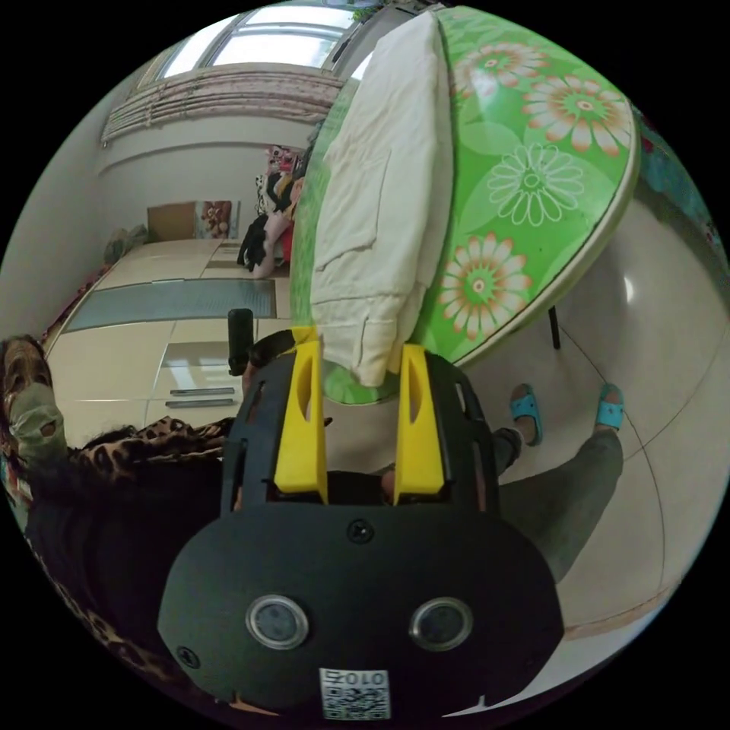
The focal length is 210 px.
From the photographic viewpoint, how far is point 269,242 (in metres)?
1.144

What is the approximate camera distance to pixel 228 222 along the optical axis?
167.4 centimetres
